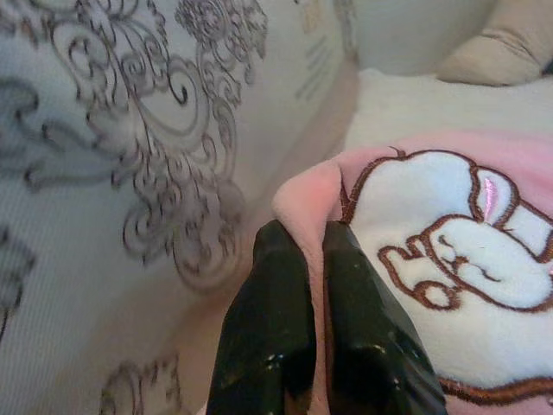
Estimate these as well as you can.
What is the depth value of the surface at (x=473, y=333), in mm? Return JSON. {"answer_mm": 84}
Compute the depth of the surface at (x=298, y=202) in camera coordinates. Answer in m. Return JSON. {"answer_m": 0.092}
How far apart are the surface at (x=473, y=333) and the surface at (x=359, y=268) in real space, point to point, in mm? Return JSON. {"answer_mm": 39}
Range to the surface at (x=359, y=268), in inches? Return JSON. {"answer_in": 2.7}
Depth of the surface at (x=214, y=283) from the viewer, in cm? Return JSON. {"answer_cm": 23.8}
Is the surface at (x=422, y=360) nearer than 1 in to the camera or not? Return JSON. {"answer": false}
